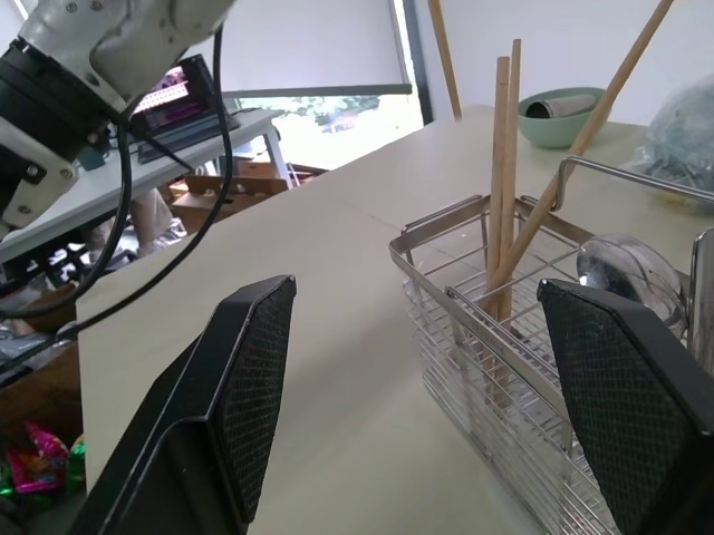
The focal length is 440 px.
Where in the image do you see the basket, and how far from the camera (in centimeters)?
(500, 343), 19.3 centimeters

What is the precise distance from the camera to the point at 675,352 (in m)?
0.07

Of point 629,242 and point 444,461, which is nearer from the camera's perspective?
point 629,242

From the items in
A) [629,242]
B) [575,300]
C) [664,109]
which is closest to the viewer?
[575,300]

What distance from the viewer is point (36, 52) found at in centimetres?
20.6

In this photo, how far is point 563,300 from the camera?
92mm

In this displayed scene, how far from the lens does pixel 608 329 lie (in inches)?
2.91

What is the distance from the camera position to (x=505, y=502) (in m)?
0.27

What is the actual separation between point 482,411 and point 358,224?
1.270 ft

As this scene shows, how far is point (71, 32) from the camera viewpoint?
20.8 cm

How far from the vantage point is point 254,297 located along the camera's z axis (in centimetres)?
8.1

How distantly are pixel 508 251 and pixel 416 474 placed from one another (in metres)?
0.16

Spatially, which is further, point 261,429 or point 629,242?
point 629,242

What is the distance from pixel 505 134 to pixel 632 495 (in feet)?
0.81

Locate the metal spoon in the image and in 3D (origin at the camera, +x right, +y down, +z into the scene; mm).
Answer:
(619,269), at (108, 1, 174)

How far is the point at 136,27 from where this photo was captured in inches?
8.46

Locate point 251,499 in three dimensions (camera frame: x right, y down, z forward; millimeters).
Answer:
(-16, 37, 69)

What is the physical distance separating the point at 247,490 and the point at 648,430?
2.36 inches

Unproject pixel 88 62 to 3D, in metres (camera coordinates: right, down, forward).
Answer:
(-0.129, -0.101, 0.214)
